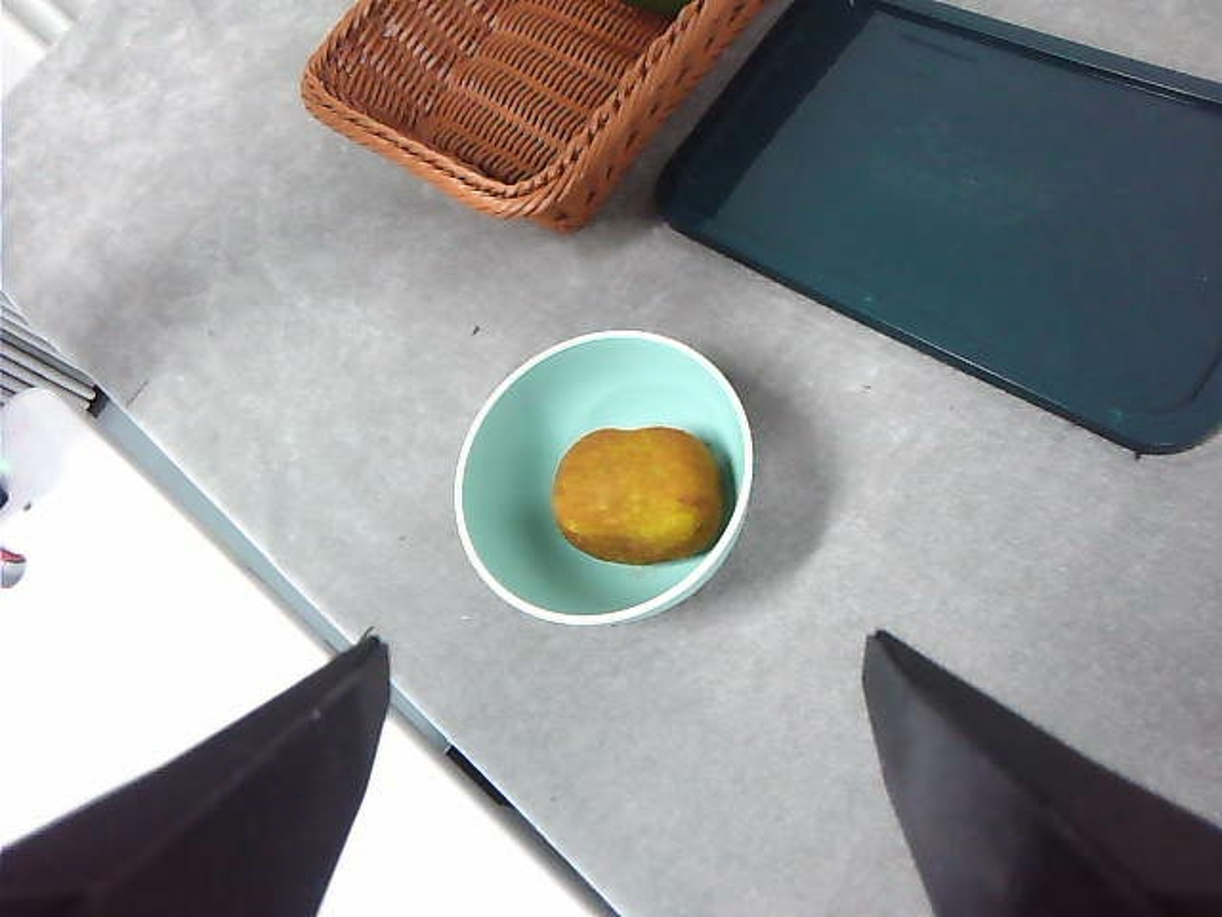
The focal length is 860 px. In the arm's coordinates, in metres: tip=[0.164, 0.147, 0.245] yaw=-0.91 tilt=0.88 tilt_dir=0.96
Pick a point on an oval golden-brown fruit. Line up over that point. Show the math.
Oval golden-brown fruit: at (638, 495)
Spot straight below the gripper: (827, 795)
Gap right in the picture: about -0.055 m
Gap up in the picture: about 0.104 m
Picture right, in the arm's axes = (cos(yaw), sin(yaw)) = (cos(-0.91), sin(-0.91)) = (0.614, -0.790)
Picture up, in the arm's axes = (-sin(yaw), cos(yaw)) = (0.790, 0.614)
Move = gap right * picture right + gap up * picture up = -0.055 * (0.614, -0.790) + 0.104 * (0.790, 0.614) = (0.048, 0.107) m
New position = tip + move = (0.164, 0.147) + (0.048, 0.107) = (0.212, 0.254) m
Length of the move = sqrt(0.048^2 + 0.107^2) = 0.117 m
Lined up before the move (within 0.02 m)? 0.117 >= 0.02, so no
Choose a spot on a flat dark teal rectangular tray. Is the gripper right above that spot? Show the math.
Flat dark teal rectangular tray: at (955, 211)
Spot straight below the gripper: (827, 795)
Gap right in the picture: about 0.080 m
Gap up in the picture: about 0.238 m
Picture right, in the arm's axes = (cos(yaw), sin(yaw)) = (cos(-0.91), sin(-0.91)) = (0.614, -0.790)
Picture up, in the arm's axes = (-sin(yaw), cos(yaw)) = (0.790, 0.614)
Move = gap right * picture right + gap up * picture up = 0.080 * (0.614, -0.790) + 0.238 * (0.790, 0.614) = (0.237, 0.083) m
New position = tip + move = (0.164, 0.147) + (0.237, 0.083) = (0.401, 0.230) m
Length of the move = sqrt(0.237^2 + 0.083^2) = 0.251 m
Lined up (within 0.02 m)? 0.251 >= 0.02, so no
